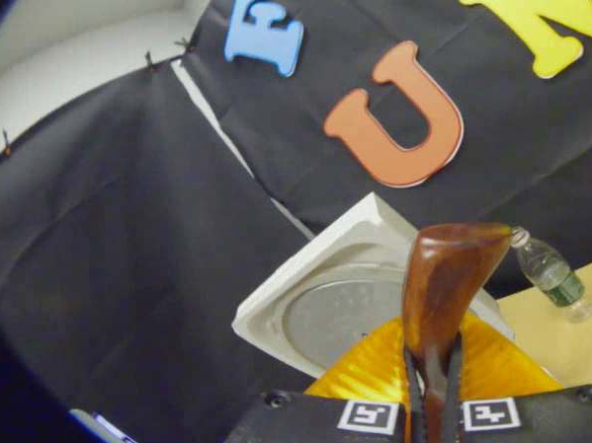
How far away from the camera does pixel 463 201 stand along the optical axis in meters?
0.567

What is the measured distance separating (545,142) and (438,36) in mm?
325

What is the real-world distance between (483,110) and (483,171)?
5.38 inches

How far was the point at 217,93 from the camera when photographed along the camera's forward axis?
3.153ft

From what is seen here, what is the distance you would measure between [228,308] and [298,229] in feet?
1.121

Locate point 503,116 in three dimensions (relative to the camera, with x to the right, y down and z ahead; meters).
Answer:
(0.369, -0.220, 0.458)

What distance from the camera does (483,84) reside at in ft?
1.514

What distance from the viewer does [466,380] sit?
0.077 meters

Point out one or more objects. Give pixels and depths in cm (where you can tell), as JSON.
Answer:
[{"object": "water bottle", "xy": [550, 276]}, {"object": "spoon", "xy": [440, 285], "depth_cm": 8.2}]

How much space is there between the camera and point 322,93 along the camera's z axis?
28.64 inches

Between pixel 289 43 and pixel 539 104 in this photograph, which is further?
pixel 289 43

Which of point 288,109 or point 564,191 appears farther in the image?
point 288,109

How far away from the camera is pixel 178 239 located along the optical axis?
96.1cm

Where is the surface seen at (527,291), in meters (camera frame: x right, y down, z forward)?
(0.480, 0.195, 0.540)

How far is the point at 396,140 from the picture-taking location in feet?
2.130

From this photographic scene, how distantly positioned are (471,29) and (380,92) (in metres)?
0.256

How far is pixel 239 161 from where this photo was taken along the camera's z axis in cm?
99.7
